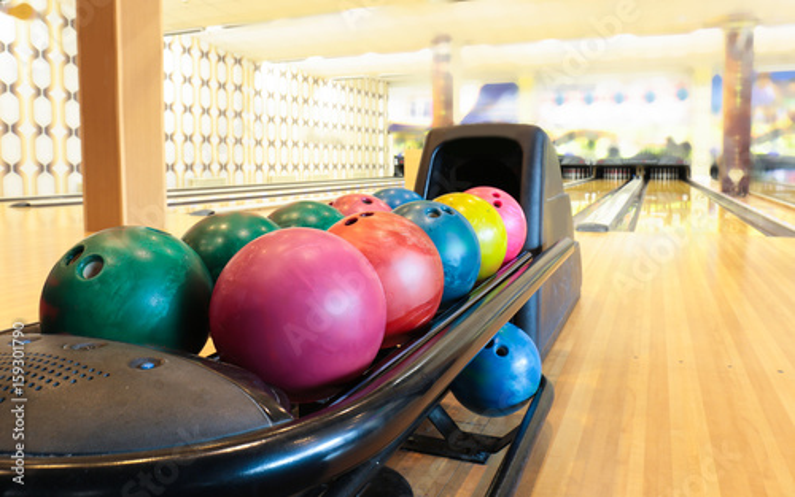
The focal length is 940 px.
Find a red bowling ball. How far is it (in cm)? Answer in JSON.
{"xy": [299, 312], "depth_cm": 128.3}
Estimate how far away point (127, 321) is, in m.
1.344
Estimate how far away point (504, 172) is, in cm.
270.4
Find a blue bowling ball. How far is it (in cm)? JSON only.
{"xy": [449, 243], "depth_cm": 177.1}
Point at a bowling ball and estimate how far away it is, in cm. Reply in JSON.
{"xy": [129, 291], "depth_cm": 134.2}
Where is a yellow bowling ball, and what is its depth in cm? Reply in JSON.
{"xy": [482, 229], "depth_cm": 202.5}
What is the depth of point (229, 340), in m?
1.308
